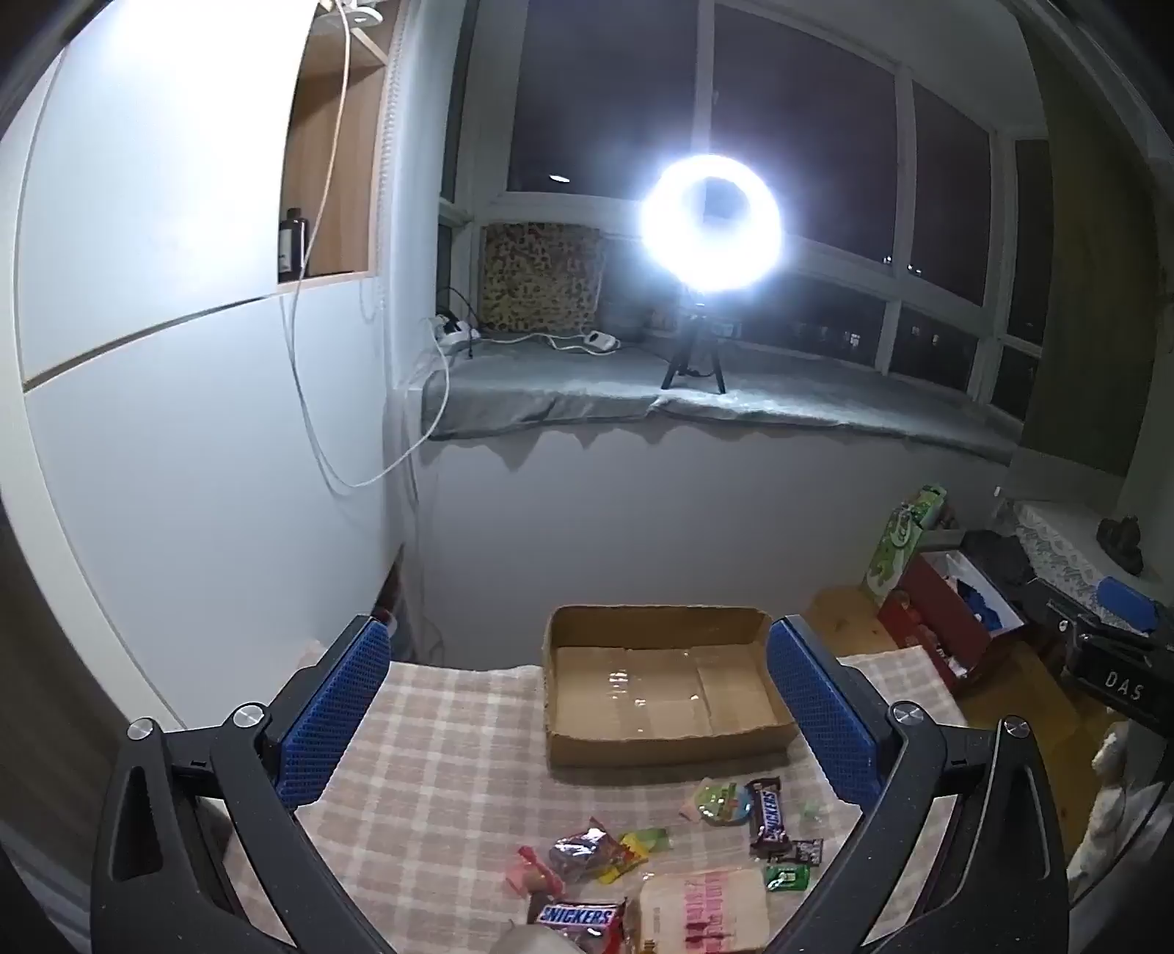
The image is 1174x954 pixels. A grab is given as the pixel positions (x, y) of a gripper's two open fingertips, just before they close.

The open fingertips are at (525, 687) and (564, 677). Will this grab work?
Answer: No

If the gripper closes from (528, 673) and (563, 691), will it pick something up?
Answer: Yes

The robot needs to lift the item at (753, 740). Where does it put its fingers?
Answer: [[620, 731], [657, 780]]

